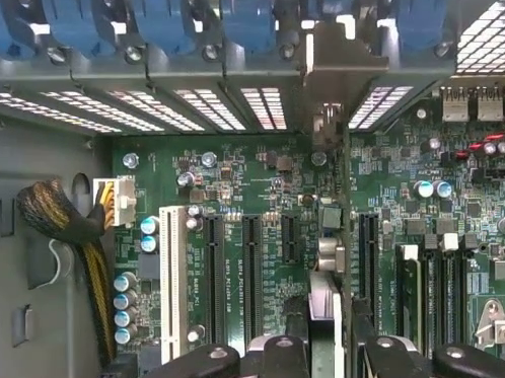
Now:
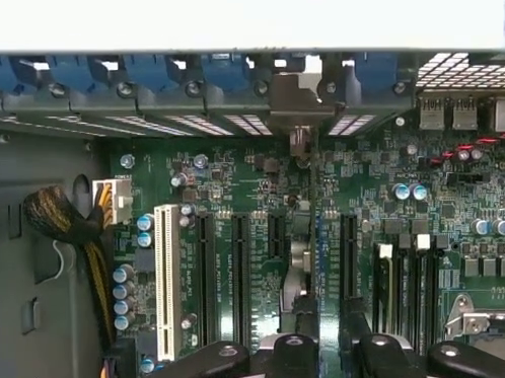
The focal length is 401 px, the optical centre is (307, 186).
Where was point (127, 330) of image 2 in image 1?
[128, 345]
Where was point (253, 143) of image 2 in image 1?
[264, 140]
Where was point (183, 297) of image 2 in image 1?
[189, 307]
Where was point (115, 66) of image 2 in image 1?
[123, 28]
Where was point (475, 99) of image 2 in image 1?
[500, 89]
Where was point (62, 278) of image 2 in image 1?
[58, 283]
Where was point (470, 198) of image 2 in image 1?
[496, 195]
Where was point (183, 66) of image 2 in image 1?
[199, 28]
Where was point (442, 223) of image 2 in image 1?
[468, 223]
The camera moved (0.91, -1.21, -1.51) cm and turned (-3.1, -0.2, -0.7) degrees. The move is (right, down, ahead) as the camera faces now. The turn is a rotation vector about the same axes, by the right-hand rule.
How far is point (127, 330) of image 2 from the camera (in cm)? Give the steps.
Match in image 1: (128, 345)
Lens distortion: small
Corrected for the turn = (128, 345) rotated by (3.1, 0.2, 0.7) degrees = (131, 318)
Disparity in y = 318 - 330 = -12 px
Pixels from centre = 318 - 186 = 132 px
Depth = (focal length * move down - pixels from centre * move ahead) / disparity = (401 * (-1.21) - 132 * (-1.51)) / (-12) = (-485.21 - (-199.32)) / (-12) = -285.89 / (-12) = 23.8 cm
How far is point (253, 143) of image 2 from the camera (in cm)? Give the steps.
Match in image 1: (264, 140)
Lens distortion: small
Corrected for the turn = (264, 140) rotated by (3.1, 0.2, 0.7) degrees = (266, 117)
Disparity in y = 117 - 143 = -26 px
Pixels from centre = 117 - 186 = -69 px
Depth = (focal length * move down - pixels from centre * move ahead) / disparity = (401 * (-1.21) - (-69) * (-1.51)) / (-26) = (-485.21 - 104.19) / (-26) = -589.4 / (-26) = 22.7 cm
